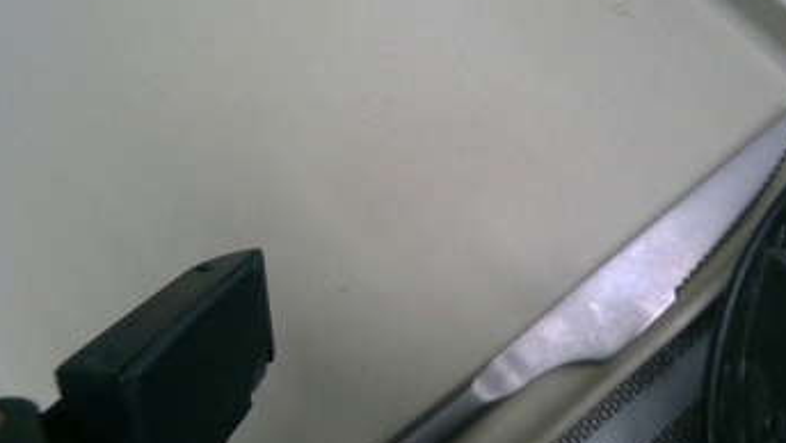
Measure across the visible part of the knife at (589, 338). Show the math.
Physical size ≈ 2.0 cm
Edges: (560, 304), (606, 358)
Size in the image = √((606 - 560)² + (358 - 304)²) = 71 px
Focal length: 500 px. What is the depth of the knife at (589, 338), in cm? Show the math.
Depth = focal length × physical size / size in the image = 500 × 2.0 / 71 = 14.1 cm
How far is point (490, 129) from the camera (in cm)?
15.9
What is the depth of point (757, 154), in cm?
14.9
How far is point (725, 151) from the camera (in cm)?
15.2
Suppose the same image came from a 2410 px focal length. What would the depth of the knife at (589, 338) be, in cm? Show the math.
Depth = focal length × physical size / size in the image = 2410 × 2.0 / 71 = 67.9 cm
